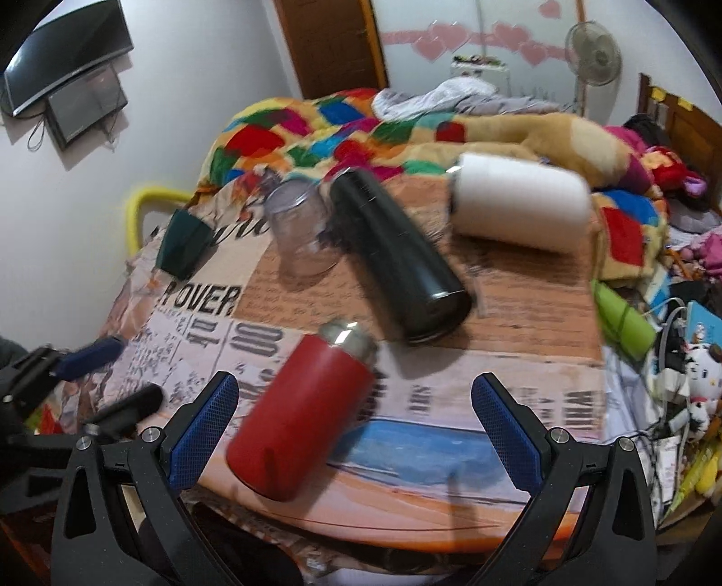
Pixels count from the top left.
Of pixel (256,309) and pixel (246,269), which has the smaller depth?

pixel (256,309)

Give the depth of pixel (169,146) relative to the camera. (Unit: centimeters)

114.4

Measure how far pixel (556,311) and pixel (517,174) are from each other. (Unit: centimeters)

12.7

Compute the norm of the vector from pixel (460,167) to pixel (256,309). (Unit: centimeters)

24.4

